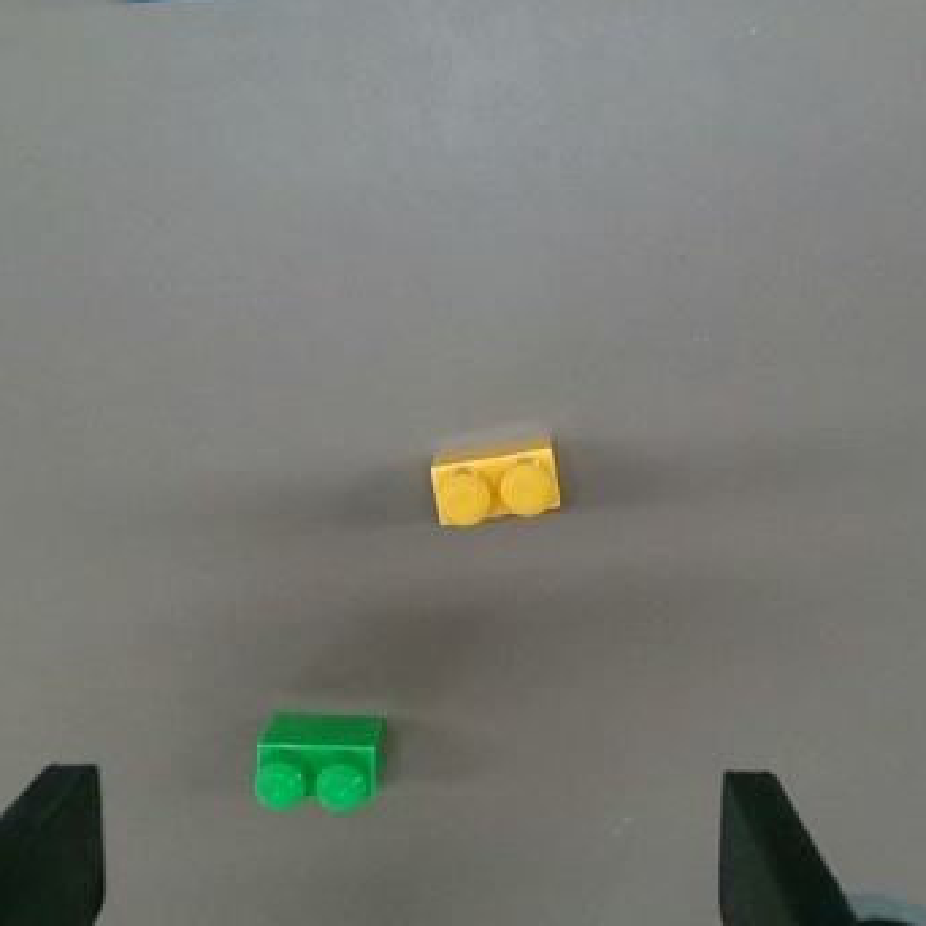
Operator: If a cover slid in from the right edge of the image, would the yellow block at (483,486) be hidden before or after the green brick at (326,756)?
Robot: Before
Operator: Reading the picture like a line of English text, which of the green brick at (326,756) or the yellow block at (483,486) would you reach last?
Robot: The yellow block
